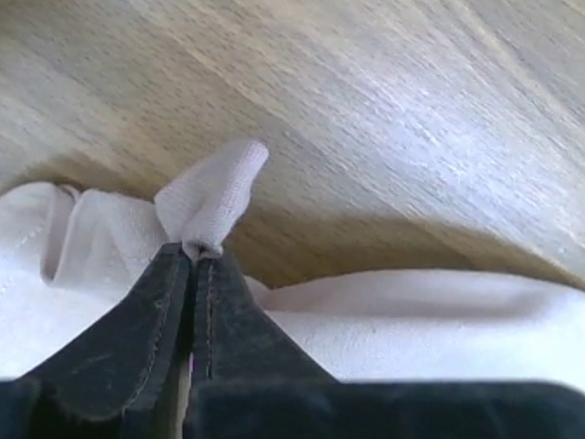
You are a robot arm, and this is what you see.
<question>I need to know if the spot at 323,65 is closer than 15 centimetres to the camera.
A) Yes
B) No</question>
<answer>B) No</answer>
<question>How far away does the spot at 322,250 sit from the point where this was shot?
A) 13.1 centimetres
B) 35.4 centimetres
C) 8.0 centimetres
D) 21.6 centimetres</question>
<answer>D) 21.6 centimetres</answer>
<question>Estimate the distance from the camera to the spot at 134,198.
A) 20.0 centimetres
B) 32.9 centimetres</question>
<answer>A) 20.0 centimetres</answer>
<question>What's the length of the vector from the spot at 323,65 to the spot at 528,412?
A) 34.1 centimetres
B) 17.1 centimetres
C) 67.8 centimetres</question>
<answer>B) 17.1 centimetres</answer>
